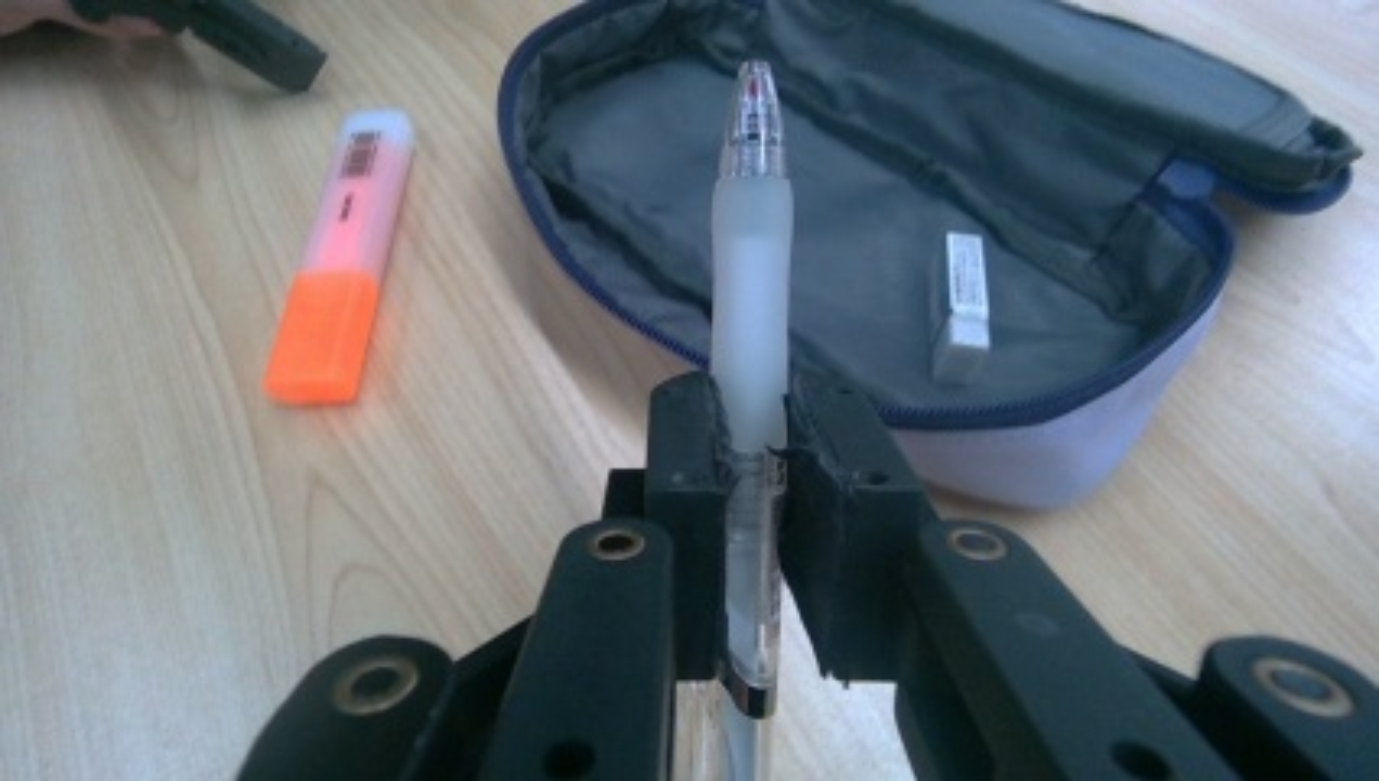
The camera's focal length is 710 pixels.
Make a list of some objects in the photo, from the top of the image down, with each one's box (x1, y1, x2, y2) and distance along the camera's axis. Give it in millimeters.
blue pencil case: [498, 0, 1359, 508]; 228 mm
orange highlighter: [263, 111, 413, 404]; 199 mm
white eraser: [930, 231, 992, 384]; 185 mm

